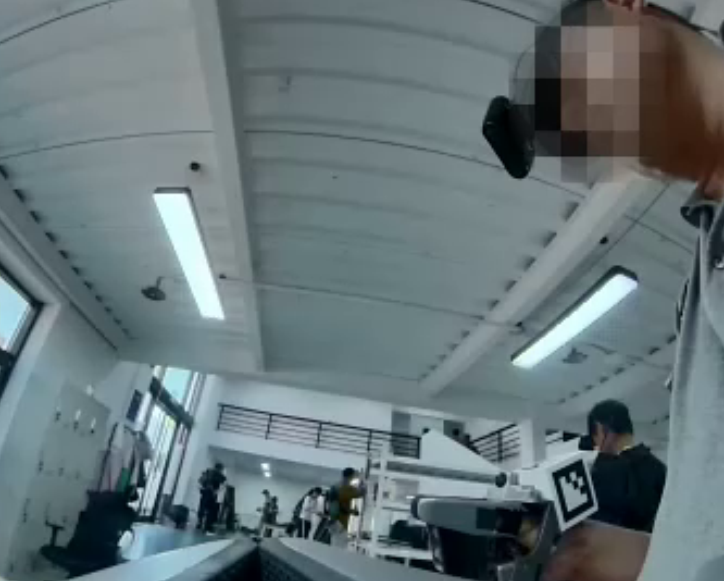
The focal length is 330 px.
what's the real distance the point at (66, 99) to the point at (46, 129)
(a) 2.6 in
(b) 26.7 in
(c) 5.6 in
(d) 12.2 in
d
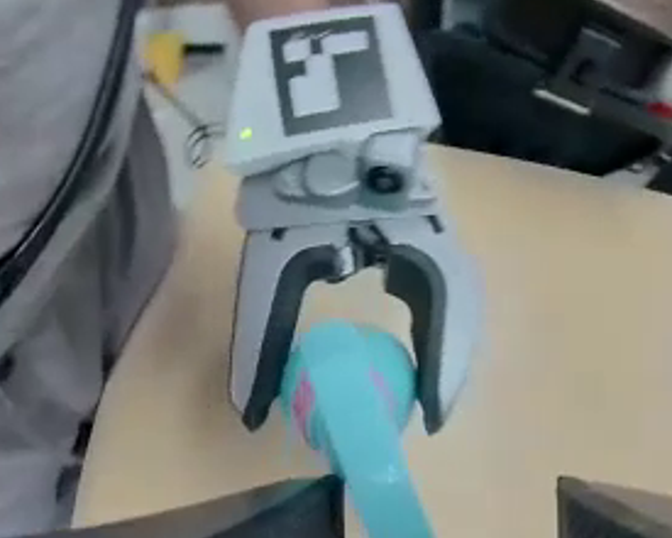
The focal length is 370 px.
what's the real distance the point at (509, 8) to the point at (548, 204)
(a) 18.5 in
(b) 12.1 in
b
